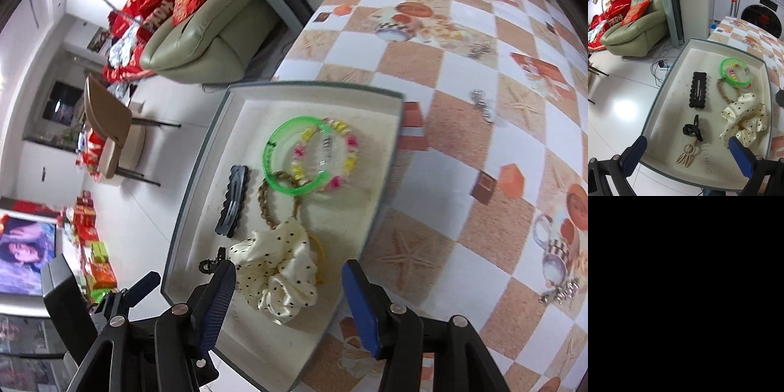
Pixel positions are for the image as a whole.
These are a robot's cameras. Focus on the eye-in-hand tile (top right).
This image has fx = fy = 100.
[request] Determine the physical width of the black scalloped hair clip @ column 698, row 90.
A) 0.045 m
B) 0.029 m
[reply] B)
